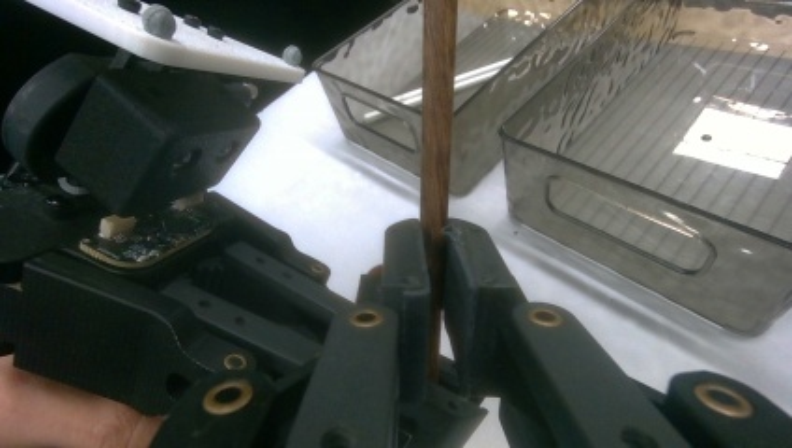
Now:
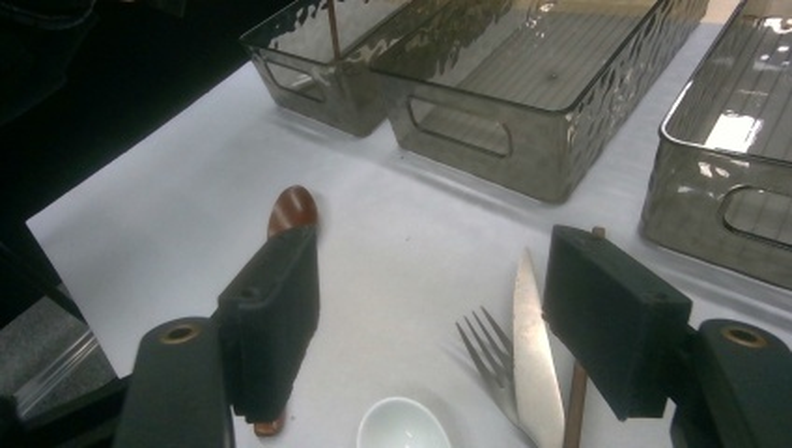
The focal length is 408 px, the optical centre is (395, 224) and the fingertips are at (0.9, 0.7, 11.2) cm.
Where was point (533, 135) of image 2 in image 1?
[751, 262]
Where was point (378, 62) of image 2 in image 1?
[509, 126]
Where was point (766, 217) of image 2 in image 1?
out of view
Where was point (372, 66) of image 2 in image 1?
[503, 130]
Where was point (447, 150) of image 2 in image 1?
[587, 239]
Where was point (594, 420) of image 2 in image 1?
out of view
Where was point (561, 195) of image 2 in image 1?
[758, 327]
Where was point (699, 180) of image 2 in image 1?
out of view
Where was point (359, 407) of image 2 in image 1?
out of view
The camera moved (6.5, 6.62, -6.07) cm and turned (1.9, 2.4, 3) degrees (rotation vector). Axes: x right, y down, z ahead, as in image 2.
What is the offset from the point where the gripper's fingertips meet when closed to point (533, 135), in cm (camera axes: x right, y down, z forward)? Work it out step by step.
Match in image 1: (751, 262)
Lens distortion: small
Without the rotation = (751, 262) rotated by (-1.9, -2.4, -3) degrees = (725, 256)
Shift in x = 725 - 533 = 192 px
Pixels from centre = 725 - 395 = 330 px
Depth = (focal length · move right - pixels from centre · move ahead) / shift = (408 · 6.5 - 330 · (-6.07)) / 192 = (2652 - (-2003.1)) / 192 = 4655.1 / 192 = 24.2 cm
Right of the camera = (x - centre x) · depth / focal length = (533 - 395) · 24.2 / 408 = 8.2 cm
Down from the camera = (y - centre y) · depth / focal length = (135 - 224) · 24.2 / 408 = -5.3 cm
From the fingertips = (right, down, depth) - fingertips = (8.2, -5.3, 24.2) - (0.9, 0.7, 11.2) = (7.3, -6.0, 13.0) cm
Is that point where the fingertips would close? no
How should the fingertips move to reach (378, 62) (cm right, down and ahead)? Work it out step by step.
Match in image 1: (509, 126)
Lens distortion: small
Without the rotation = (509, 126) rotated by (-1.9, -2.4, -3) degrees = (485, 136)
Shift in x = 485 - 378 = 107 px
Pixels from centre = 485 - 395 = 90 px
Depth = (focal length · move right - pixels from centre · move ahead) / shift = (408 · 6.5 - 90 · (-6.07)) / 107 = (2652 - (-546.3)) / 107 = 3198.3 / 107 = 29.9 cm
Right of the camera = (x - centre x) · depth / focal length = (378 - 395) · 29.9 / 408 = -1.2 cm
Down from the camera = (y - centre y) · depth / focal length = (62 - 224) · 29.9 / 408 = -11.9 cm
From the fingertips = (right, down, depth) - fingertips = (-1.2, -11.9, 29.9) - (0.9, 0.7, 11.2) = (-2.1, -12.6, 18.7) cm
Is that point where the fingertips would close? no
